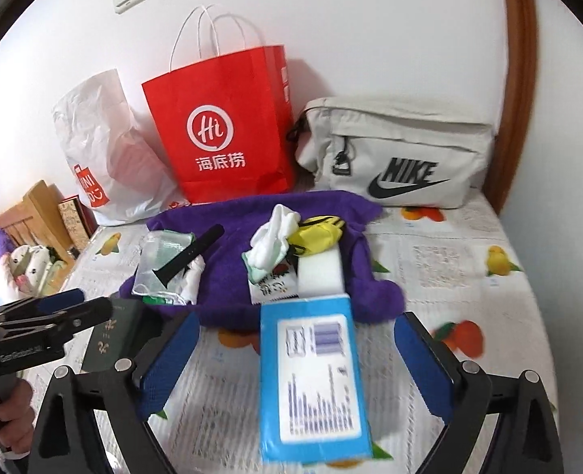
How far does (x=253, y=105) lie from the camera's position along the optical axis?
338 mm

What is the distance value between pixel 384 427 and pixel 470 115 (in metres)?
0.476

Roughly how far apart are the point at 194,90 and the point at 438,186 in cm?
42.6

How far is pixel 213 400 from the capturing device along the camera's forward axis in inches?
8.84

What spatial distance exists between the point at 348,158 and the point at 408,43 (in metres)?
0.278

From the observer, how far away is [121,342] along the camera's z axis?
216 mm

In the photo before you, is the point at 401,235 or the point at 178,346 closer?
the point at 178,346

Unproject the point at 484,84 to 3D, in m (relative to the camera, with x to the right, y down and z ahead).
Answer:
(0.406, -0.330, 0.335)

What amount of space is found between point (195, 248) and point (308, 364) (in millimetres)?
234

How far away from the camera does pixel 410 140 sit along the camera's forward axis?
33.7 centimetres

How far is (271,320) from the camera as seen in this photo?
229mm

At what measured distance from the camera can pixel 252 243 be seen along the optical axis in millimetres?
365

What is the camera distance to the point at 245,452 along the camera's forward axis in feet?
0.587

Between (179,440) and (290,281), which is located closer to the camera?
(179,440)

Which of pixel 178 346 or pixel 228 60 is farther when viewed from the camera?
pixel 228 60

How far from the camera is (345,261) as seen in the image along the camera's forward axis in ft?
1.038

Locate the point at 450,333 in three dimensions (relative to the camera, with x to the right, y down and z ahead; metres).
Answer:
(0.191, 0.115, 0.240)
